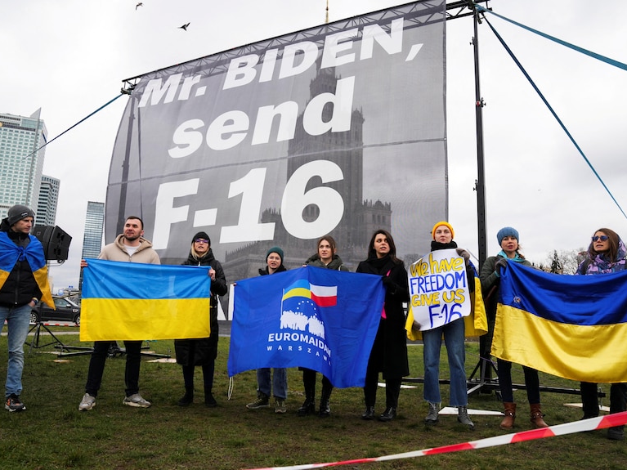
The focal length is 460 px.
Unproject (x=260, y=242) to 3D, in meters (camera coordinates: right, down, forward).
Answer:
(-0.98, 0.14, 8.44)

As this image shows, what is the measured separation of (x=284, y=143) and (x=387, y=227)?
8.99 ft

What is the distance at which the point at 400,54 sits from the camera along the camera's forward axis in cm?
774

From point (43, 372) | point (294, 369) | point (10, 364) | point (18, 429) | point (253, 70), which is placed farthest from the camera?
point (253, 70)

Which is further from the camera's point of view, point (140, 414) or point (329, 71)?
point (329, 71)

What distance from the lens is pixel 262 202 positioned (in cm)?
853

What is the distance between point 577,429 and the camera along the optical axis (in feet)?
6.39

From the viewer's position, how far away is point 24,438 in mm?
3308

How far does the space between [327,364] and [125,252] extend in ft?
8.37

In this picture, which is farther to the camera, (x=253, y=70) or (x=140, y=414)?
(x=253, y=70)

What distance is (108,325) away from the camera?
4599 millimetres

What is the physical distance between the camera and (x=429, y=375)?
13.9 feet

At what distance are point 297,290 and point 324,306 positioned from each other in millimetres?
299

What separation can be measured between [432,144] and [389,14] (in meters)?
2.75

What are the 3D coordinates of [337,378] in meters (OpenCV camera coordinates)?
(0.22, 1.32, 4.19)

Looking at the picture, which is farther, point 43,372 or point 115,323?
point 43,372

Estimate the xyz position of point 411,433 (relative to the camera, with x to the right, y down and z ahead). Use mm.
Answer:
(816, 1652, 3787)

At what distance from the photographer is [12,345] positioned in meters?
4.19

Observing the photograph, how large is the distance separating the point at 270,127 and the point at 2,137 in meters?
41.4

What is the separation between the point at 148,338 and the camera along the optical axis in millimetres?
4716

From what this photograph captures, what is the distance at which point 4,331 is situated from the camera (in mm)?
13564

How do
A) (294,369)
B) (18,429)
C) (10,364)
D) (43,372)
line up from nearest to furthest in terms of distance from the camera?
(18,429)
(10,364)
(43,372)
(294,369)

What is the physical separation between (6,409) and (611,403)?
543 cm
